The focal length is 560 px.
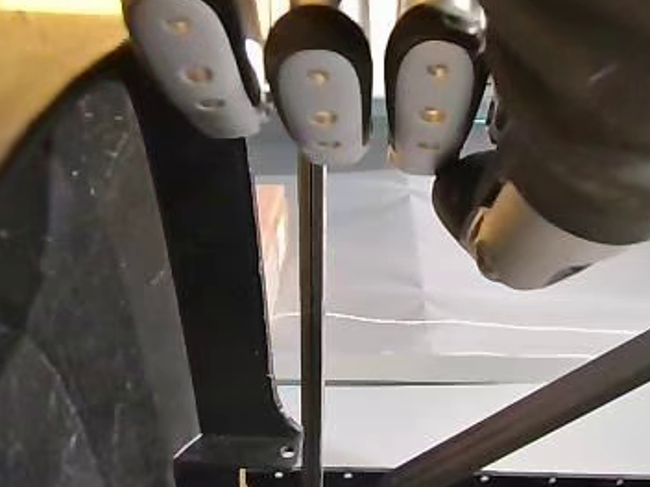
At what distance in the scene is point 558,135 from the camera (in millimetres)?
62

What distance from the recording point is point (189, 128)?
0.143m

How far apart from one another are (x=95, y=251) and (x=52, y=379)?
27mm

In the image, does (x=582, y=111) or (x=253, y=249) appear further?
(x=253, y=249)

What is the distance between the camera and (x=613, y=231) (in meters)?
0.071

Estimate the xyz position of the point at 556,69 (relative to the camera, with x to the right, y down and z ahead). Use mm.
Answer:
(25, -19, 56)

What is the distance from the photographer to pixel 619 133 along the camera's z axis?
0.184 ft

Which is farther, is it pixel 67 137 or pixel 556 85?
pixel 67 137

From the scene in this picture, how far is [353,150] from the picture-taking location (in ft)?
0.381

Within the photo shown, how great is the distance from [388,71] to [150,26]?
1.55 inches

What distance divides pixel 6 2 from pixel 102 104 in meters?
0.053

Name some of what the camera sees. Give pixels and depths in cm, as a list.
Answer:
- housing (30, 373): 12.0 cm

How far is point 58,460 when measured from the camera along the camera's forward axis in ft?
0.444

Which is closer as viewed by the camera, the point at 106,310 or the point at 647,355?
the point at 106,310

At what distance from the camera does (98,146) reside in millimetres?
126

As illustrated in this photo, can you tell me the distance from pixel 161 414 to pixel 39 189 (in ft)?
0.308

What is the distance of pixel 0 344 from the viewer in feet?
0.356

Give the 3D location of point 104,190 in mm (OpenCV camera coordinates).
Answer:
(-49, -12, 133)
